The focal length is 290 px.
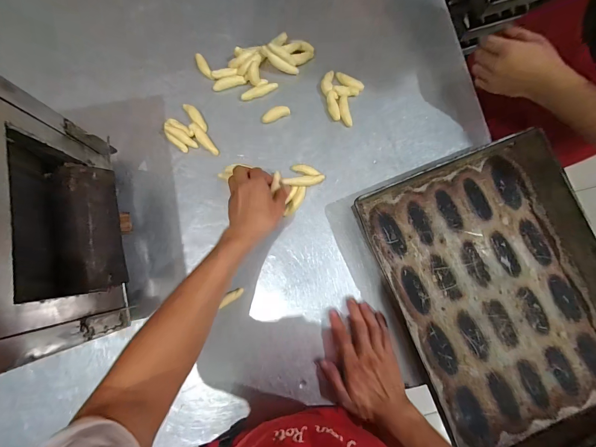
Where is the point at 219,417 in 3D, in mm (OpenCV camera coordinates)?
(-137, 338, 505)

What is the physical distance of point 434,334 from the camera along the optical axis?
20.64 inches

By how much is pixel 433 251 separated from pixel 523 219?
183 millimetres

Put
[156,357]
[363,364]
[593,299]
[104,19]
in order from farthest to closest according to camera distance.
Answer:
[104,19], [593,299], [363,364], [156,357]

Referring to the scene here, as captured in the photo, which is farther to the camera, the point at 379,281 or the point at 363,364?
the point at 379,281

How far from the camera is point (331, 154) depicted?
0.575 meters

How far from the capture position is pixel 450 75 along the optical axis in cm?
61.0

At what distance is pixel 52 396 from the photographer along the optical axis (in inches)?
20.41

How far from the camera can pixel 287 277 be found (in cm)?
54.2

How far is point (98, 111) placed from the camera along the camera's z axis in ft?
1.841

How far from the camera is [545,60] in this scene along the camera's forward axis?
436 mm

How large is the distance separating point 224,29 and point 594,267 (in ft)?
2.763

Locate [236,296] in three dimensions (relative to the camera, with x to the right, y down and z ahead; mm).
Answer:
(-111, 132, 524)

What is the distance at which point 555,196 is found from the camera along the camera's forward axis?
527 mm

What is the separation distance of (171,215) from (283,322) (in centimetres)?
29.2

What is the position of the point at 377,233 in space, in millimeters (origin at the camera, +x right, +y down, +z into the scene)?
(150, 18, 547)

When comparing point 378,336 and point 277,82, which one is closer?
point 378,336

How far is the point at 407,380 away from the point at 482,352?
0.473 ft

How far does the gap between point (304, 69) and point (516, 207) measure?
0.493m

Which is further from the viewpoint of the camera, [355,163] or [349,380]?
[355,163]

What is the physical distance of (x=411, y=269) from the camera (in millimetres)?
538

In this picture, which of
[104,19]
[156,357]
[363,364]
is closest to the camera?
[156,357]

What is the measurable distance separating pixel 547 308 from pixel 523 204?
7.69 inches
